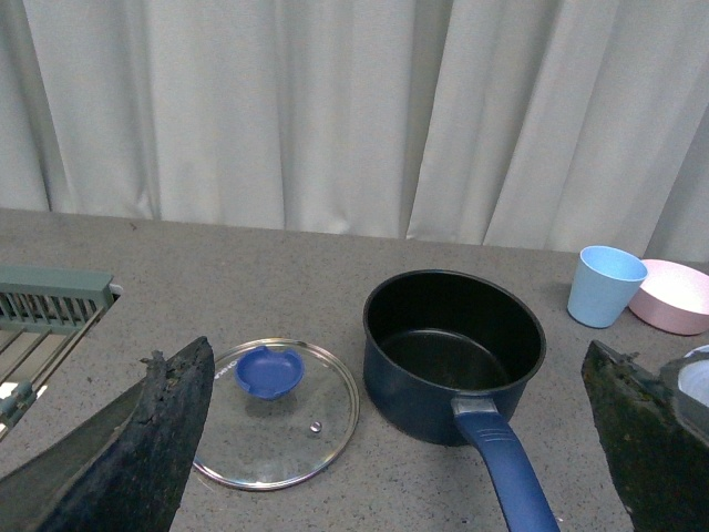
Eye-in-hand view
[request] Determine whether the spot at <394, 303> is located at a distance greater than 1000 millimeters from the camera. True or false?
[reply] False
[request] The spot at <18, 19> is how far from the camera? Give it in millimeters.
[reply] Roughly 579 millimeters
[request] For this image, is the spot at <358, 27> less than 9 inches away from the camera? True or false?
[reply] False
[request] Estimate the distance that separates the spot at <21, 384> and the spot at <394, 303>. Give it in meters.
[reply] Roughly 0.39 meters
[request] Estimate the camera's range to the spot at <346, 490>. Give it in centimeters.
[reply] Roughly 36 centimeters
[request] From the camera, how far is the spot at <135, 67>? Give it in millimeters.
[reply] Roughly 603 millimeters
